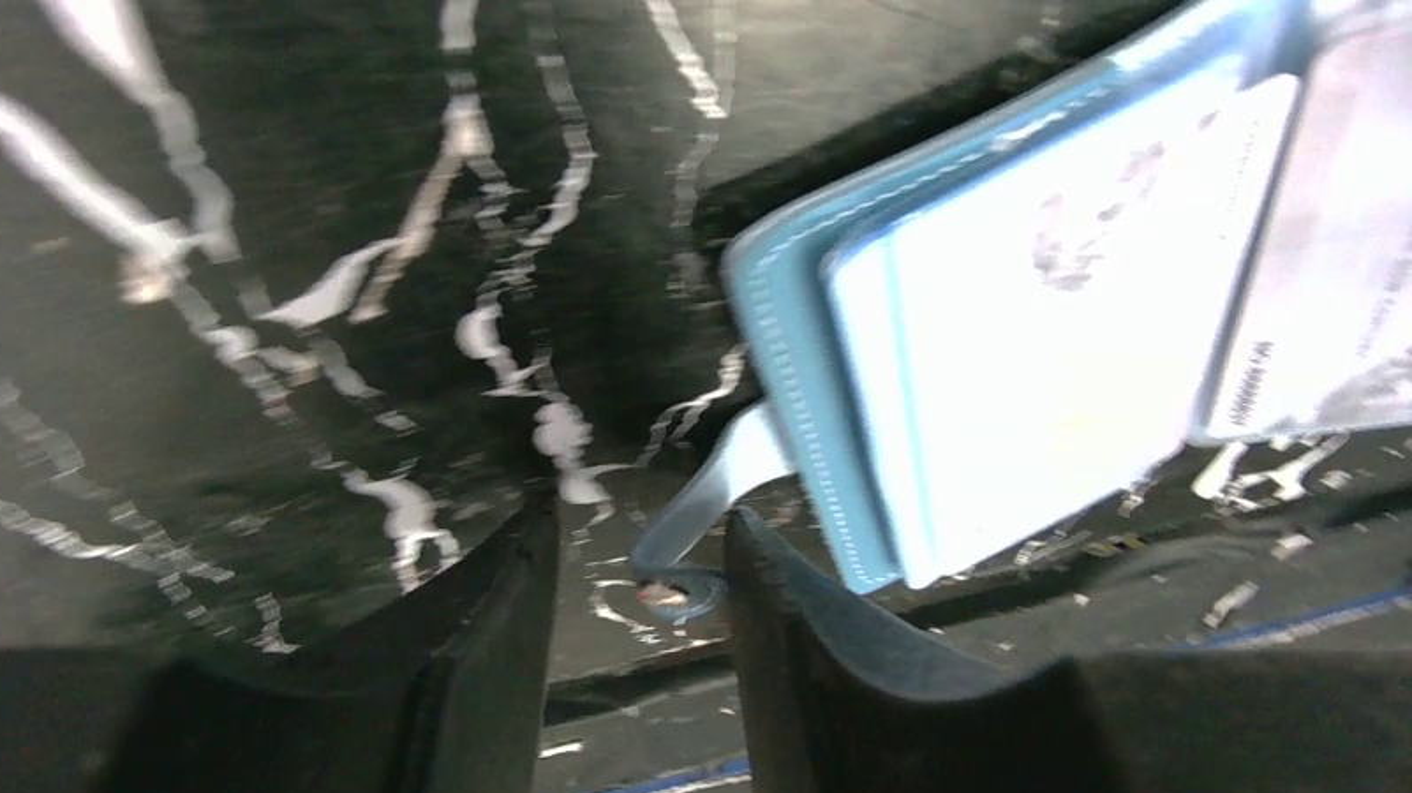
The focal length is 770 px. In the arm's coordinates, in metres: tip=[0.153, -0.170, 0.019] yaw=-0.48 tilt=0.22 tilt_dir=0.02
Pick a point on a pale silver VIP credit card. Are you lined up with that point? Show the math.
Pale silver VIP credit card: at (1315, 353)
Spot straight below the gripper: (633, 497)
Offset right in the picture ~ 0.133 m
Offset up in the picture ~ 0.026 m
Picture right, in the arm's axes = (cos(yaw), sin(yaw)) = (cos(-0.48), sin(-0.48)) = (0.887, -0.462)
Picture up, in the arm's axes = (-sin(yaw), cos(yaw)) = (0.462, 0.887)
Move = offset right * picture right + offset up * picture up = 0.133 * (0.887, -0.462) + 0.026 * (0.462, 0.887) = (0.130, -0.038) m
Target = tip + move = (0.153, -0.170) + (0.130, -0.038) = (0.283, -0.208) m
Distance to move = sqrt(0.130**2 + (-0.038)**2) = 0.135 m
Lined up (within 0.02 m)? 0.135 >= 0.02, so no
